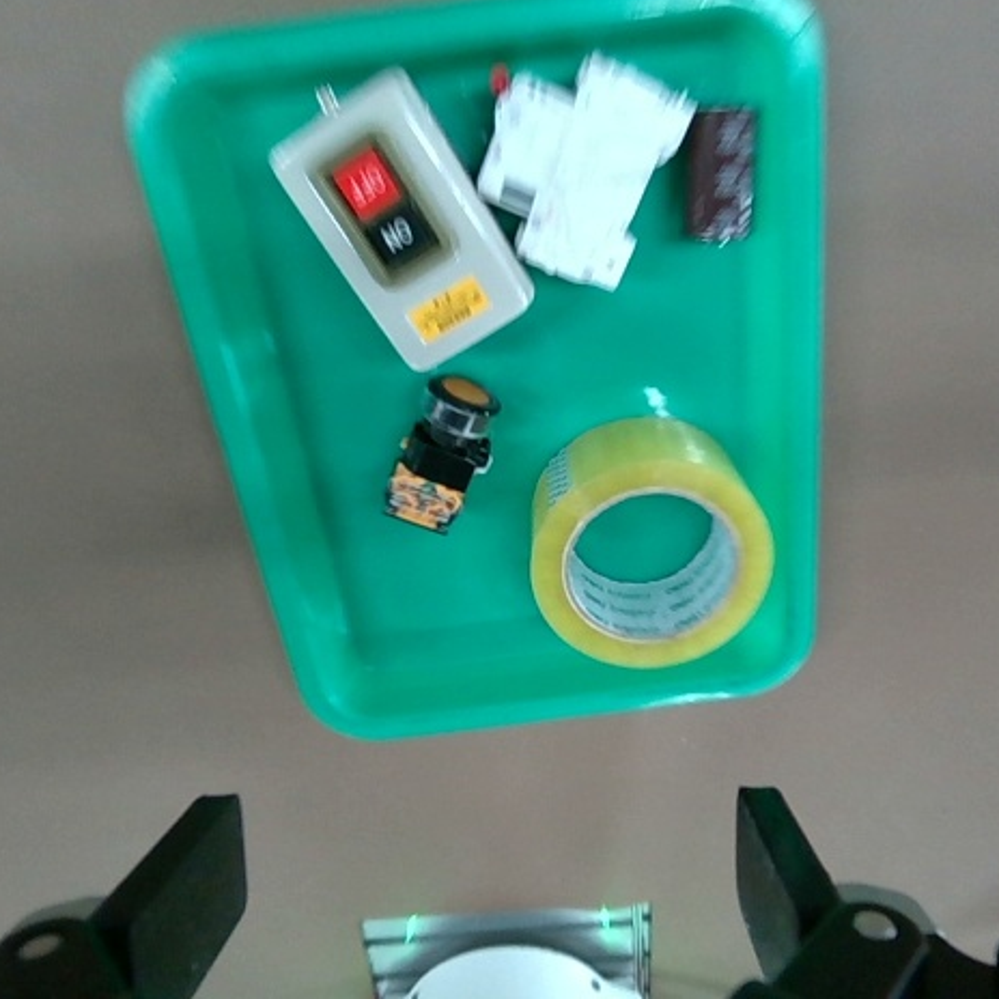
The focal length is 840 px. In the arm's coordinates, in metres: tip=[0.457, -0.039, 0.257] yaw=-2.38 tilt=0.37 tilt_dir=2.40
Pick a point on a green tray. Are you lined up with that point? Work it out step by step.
Green tray: pixel (414, 631)
Where the gripper would land: (509, 388)
Error right in the image ≈ -0.056 m
Error up in the image ≈ -0.134 m
Image right, in the arm's axes = (cos(yaw), sin(yaw)) = (cos(-2.38), sin(-2.38)) = (-0.724, -0.690)
Image up, in the arm's axes = (-sin(yaw), cos(yaw)) = (0.690, -0.724)
Move = error right * image right + error up * image up = -0.056 * (-0.724, -0.690) + (-0.134) * (0.690, -0.724) = (-0.052, 0.136) m
Goal = tip + move = (0.457, -0.039) + (-0.052, 0.136) = (0.405, 0.097) m
Length of the move = sqrt((-0.052)^2 + 0.136^2) = 0.146 m
Lined up (within 0.02 m)? 0.146 >= 0.02, so no
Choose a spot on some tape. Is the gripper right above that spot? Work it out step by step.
Tape: pixel (672, 621)
Where the gripper would land: (509, 388)
Error right in the image ≈ 0.076 m
Error up in the image ≈ -0.107 m
Image right, in the arm's axes = (cos(yaw), sin(yaw)) = (cos(-2.38), sin(-2.38)) = (-0.724, -0.690)
Image up, in the arm's axes = (-sin(yaw), cos(yaw)) = (0.690, -0.724)
Move = error right * image right + error up * image up = 0.076 * (-0.724, -0.690) + (-0.107) * (0.690, -0.724) = (-0.129, 0.025) m
Goal = tip + move = (0.457, -0.039) + (-0.129, 0.025) = (0.328, -0.014) m
Length of the move = sqrt((-0.129)^2 + 0.025^2) = 0.131 m
Lined up (within 0.02 m)? 0.131 >= 0.02, so no
